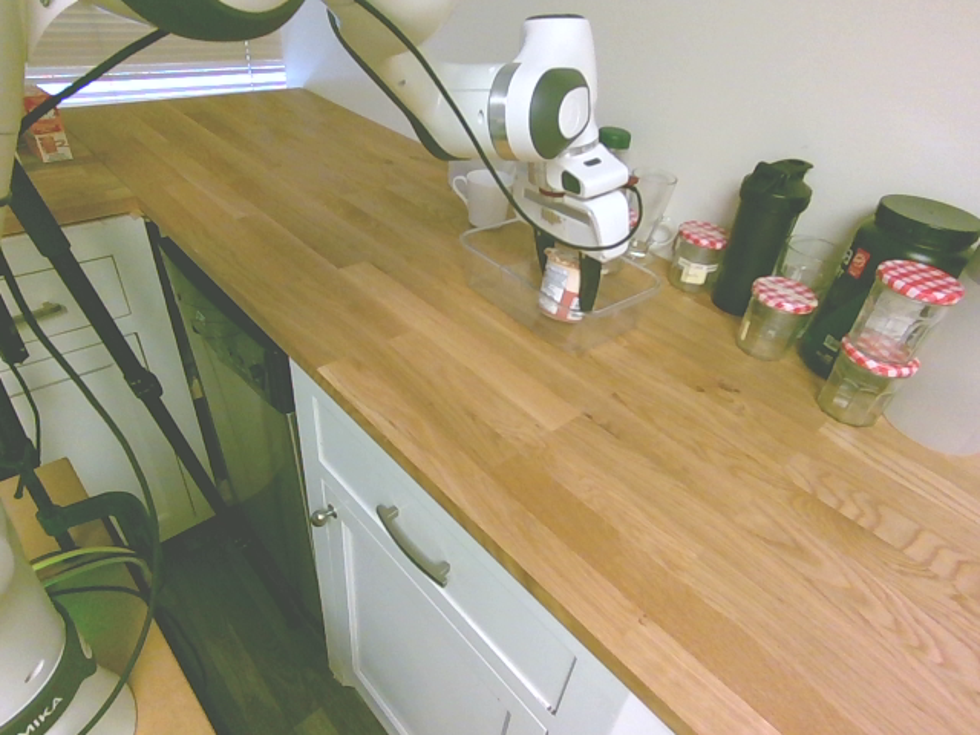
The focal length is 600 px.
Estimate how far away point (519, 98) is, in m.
0.572
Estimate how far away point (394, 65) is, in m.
0.536
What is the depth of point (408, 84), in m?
0.568
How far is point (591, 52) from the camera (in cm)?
63.5
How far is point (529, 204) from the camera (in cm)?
80.3
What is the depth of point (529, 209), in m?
0.808
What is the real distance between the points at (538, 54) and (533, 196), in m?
0.217
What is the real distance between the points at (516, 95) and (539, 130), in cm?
3.9
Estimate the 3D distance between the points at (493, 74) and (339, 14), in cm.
20.5
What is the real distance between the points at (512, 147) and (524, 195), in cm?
20.2
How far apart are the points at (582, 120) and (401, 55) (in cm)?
19.0
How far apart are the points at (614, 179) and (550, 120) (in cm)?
12.3
